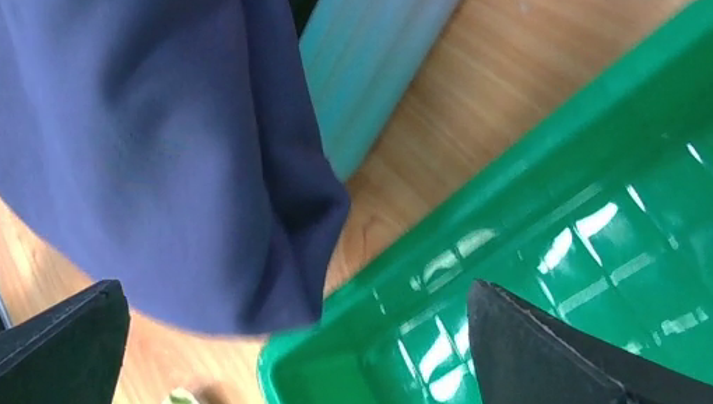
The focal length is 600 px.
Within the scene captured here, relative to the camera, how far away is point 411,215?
12.30 inches

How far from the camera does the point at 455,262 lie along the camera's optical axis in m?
0.27

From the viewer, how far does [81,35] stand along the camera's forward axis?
0.16 m

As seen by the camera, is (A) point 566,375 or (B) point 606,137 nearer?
(A) point 566,375

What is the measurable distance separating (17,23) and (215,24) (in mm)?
60

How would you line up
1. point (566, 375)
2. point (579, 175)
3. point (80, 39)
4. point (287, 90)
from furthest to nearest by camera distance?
point (579, 175) → point (287, 90) → point (80, 39) → point (566, 375)

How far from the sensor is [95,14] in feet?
0.51

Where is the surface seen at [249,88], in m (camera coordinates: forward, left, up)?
(0.183, 0.033, 0.035)

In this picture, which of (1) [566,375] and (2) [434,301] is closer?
(1) [566,375]

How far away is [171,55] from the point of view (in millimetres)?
166

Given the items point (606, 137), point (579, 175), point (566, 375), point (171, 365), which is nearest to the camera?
point (566, 375)

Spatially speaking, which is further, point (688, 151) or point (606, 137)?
point (688, 151)

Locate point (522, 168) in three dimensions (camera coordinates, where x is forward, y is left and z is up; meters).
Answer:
(0.215, -0.057, 0.011)

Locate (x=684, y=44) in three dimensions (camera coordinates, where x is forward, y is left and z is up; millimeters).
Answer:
(189, -96, 47)

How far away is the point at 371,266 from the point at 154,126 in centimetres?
11.3

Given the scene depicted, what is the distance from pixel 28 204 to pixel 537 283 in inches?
9.49

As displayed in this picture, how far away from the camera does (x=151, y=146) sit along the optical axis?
180 mm

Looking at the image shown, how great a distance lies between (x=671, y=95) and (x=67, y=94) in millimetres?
194

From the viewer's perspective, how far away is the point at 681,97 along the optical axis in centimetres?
21.3

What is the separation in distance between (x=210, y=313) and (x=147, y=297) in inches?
1.10

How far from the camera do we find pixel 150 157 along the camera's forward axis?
18.3cm

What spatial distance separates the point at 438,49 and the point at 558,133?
0.12 meters

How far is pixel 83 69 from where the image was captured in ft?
0.54
